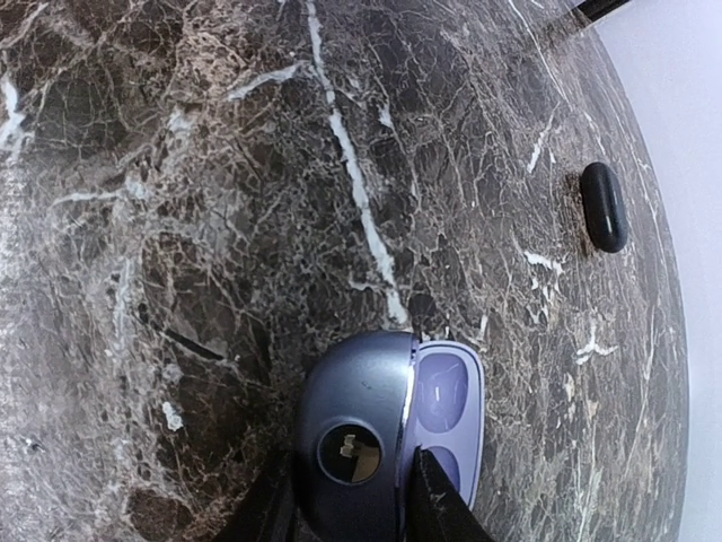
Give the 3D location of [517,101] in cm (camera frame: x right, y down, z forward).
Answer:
(10.7, -10.9, 21.6)

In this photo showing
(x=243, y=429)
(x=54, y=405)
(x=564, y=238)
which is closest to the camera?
(x=54, y=405)

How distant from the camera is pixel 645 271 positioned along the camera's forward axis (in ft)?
0.96

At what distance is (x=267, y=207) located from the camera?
4.55 inches

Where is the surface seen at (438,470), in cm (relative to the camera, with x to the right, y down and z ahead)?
(2.0, 4.5, 7.9)

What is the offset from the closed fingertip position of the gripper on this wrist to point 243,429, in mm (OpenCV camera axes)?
(-30, -8, 5)

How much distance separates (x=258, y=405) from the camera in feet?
0.34

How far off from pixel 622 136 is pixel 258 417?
0.46 m

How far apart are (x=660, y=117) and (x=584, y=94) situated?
0.26m

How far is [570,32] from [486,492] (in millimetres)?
486

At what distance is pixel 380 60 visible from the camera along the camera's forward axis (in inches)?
6.16

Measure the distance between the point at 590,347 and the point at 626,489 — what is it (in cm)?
14.2

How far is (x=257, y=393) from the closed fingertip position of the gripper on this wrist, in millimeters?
33

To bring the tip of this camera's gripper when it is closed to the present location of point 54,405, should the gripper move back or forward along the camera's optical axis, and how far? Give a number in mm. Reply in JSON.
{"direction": "back", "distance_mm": 20}

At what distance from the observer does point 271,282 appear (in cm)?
11.2

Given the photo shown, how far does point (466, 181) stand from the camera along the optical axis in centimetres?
16.7

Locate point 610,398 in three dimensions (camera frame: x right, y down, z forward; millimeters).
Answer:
(177, 86, 212)

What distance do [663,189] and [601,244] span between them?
1.164 feet

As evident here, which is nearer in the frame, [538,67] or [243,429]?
[243,429]

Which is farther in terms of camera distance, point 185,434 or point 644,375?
point 644,375

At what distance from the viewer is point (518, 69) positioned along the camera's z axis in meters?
0.23

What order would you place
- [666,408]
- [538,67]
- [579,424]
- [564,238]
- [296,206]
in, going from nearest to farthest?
[296,206] < [579,424] < [564,238] < [538,67] < [666,408]

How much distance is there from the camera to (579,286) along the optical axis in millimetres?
207

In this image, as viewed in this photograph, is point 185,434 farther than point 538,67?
No

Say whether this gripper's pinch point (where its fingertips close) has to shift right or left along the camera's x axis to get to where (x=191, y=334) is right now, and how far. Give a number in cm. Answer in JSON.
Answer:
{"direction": "left", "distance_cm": 4.3}

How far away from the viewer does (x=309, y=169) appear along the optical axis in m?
0.13

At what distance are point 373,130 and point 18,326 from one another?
137 millimetres
